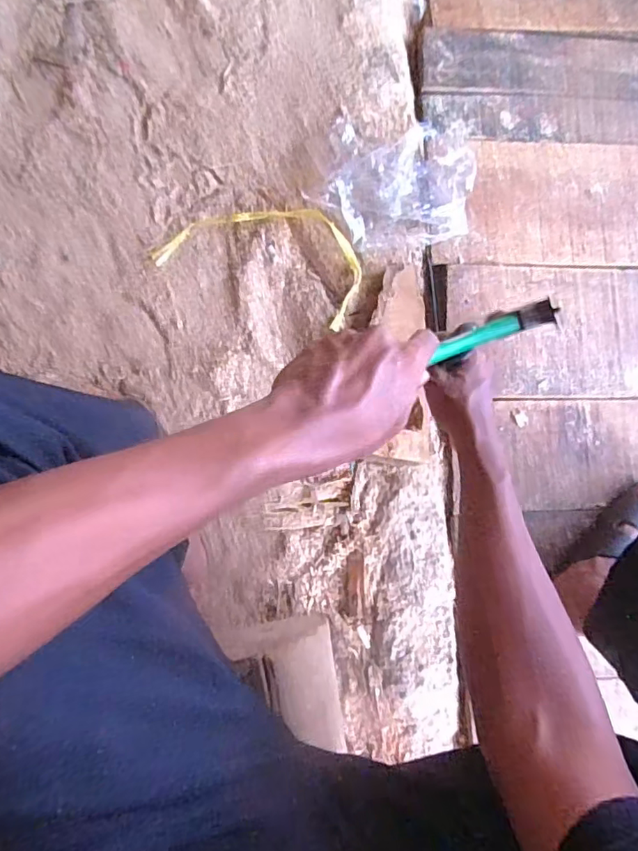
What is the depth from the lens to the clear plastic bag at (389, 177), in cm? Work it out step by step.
Opposite edges: (302, 193), (469, 193)
Real size across the view ≈ 22.9 cm
Apparent size = 469 - 302 = 167 px
Focal length ≈ 540 px
Distance from the camera = focal length · real size / apparent size = 540 · 22.9 / 167 = 74.0 cm
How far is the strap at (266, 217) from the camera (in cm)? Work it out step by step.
Opposite edges: (150, 253), (345, 324)
Real size across the view ≈ 28.2 cm
Apparent size = √((345 - 150)² + (324 - 253)²) = 208 px
Distance from the camera = focal length · real size / apparent size = 540 · 28.2 / 208 = 73.2 cm
